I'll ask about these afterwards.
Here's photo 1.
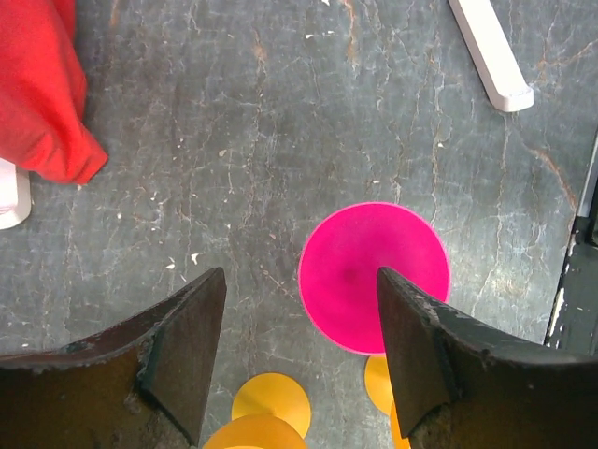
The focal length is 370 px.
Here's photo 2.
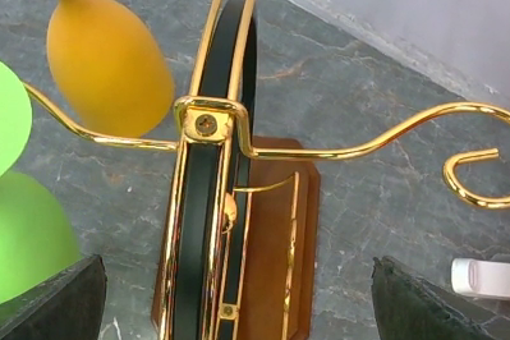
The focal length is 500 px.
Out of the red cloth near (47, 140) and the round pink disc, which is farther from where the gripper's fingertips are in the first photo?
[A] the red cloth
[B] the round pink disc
A
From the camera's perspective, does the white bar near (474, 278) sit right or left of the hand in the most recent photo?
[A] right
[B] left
A
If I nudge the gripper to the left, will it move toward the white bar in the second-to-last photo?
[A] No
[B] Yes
A
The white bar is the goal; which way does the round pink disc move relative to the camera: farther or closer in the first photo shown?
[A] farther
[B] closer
A
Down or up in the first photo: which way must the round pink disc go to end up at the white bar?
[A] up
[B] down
A
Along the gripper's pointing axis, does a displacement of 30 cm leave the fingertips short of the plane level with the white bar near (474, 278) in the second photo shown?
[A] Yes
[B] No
B
